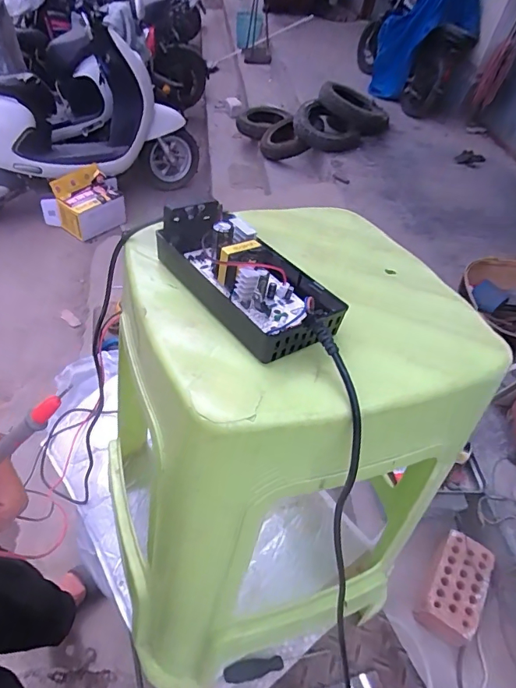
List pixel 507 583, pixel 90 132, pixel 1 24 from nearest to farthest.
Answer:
pixel 507 583
pixel 1 24
pixel 90 132

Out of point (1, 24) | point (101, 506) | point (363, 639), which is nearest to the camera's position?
point (363, 639)

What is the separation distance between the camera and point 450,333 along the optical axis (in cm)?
38.7

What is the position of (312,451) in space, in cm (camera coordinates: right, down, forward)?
(3.7, 7.6, 31.6)

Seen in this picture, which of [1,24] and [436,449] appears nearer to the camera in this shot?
[436,449]

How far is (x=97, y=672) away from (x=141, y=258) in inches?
46.00

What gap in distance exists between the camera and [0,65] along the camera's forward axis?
203.8cm

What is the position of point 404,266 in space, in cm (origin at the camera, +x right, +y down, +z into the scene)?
(14.2, -7.6, 45.7)

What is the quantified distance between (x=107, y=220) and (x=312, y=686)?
2.160m

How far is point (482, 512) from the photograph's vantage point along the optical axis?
1.125 meters

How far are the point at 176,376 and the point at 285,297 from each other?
115mm

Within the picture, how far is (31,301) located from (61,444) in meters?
1.379

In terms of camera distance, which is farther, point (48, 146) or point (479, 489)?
point (48, 146)

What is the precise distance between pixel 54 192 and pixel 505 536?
2.258 meters

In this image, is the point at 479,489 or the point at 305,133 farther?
the point at 305,133

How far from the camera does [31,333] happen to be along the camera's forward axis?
1.842 meters

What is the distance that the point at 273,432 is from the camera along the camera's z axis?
11.49 inches

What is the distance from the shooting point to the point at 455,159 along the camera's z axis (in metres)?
2.473

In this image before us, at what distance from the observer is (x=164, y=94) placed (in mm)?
2543

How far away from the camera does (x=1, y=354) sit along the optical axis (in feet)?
5.843

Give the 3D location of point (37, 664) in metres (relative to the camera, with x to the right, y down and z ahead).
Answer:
(-0.571, 0.826, 1.059)

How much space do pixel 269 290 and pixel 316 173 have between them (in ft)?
7.653

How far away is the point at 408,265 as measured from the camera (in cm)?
46.1
